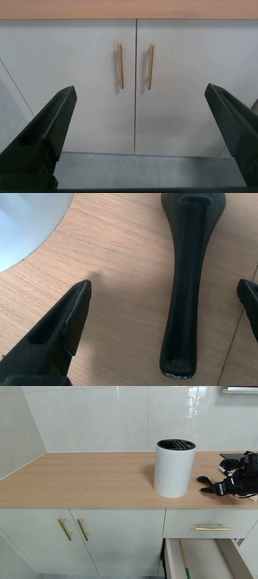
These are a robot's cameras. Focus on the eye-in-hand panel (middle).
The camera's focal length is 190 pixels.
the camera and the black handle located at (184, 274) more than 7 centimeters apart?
yes
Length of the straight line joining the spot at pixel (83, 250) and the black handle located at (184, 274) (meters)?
about 0.074 meters
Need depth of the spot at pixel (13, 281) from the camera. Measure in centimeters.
about 14.3 centimeters
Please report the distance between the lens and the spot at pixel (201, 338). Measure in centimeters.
about 11.6 centimeters
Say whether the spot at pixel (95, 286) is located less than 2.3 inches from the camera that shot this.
no
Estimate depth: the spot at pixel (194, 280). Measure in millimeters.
about 112 millimeters
